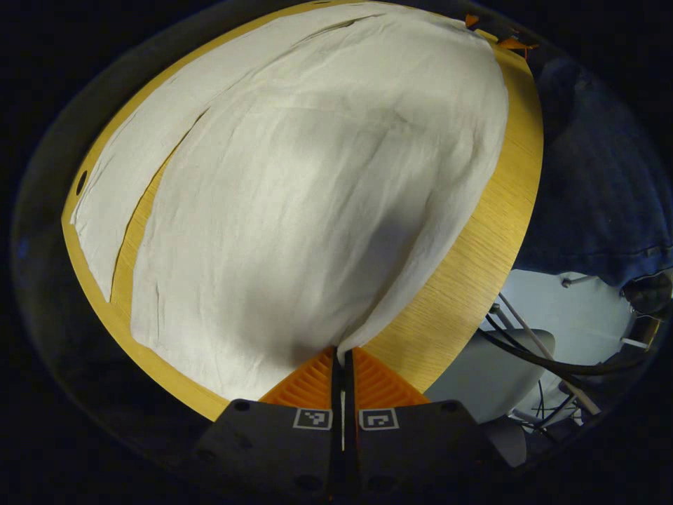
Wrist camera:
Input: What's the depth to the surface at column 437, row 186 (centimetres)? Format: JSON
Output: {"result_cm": 13.0}
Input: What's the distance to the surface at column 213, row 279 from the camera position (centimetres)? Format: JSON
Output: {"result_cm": 14.6}
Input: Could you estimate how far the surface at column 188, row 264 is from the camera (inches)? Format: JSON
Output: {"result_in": 5.8}
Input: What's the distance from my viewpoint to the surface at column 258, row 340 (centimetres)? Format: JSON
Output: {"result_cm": 14.2}
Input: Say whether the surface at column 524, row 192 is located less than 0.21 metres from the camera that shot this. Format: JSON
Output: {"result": true}
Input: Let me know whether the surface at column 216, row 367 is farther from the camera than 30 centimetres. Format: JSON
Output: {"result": false}
